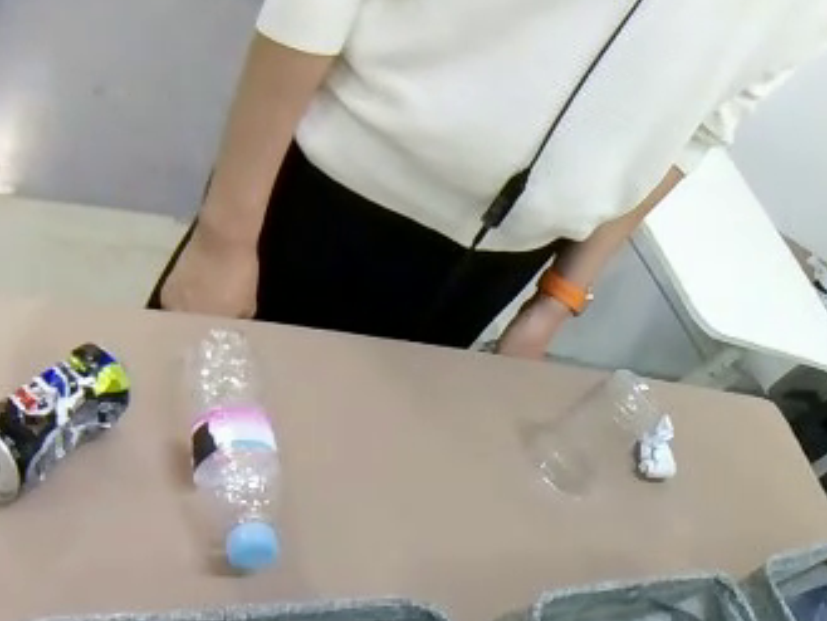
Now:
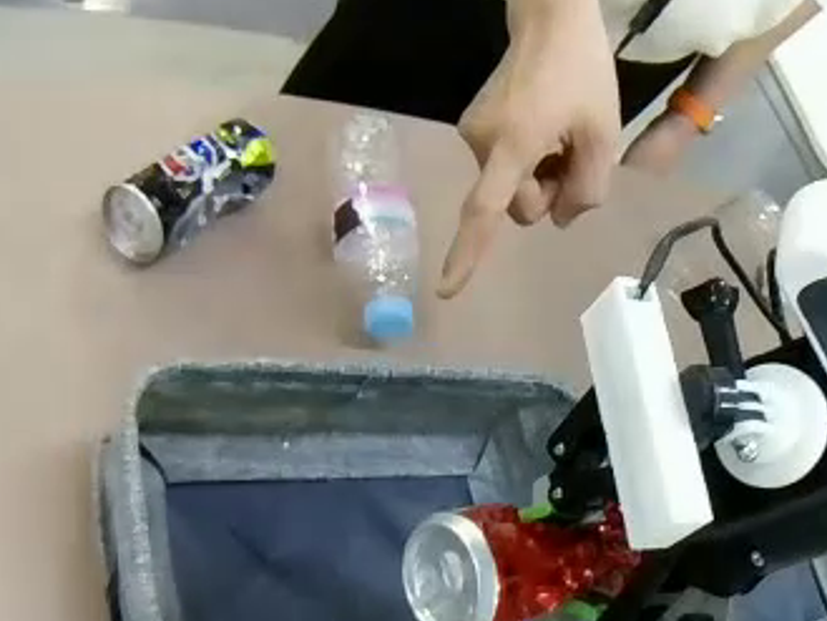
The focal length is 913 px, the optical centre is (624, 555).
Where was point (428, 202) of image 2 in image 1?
[285, 418]
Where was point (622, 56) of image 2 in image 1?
[481, 248]
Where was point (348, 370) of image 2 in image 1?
[205, 617]
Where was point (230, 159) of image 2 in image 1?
[83, 388]
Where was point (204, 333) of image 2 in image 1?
[68, 572]
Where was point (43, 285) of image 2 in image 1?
out of view
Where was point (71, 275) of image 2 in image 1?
out of view
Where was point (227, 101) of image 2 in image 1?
[83, 320]
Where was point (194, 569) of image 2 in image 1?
out of view
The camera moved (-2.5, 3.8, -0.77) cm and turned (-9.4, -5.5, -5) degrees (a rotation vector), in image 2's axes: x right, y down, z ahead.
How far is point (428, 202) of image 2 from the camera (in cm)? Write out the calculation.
Same point in image 1: (285, 418)
Lens distortion: too large to triangulate
Depth by eye ≈ 65.0 cm
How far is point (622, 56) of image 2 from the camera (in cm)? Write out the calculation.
Same point in image 1: (481, 248)
Lens distortion: too large to triangulate
Depth by eye ≈ 79.1 cm
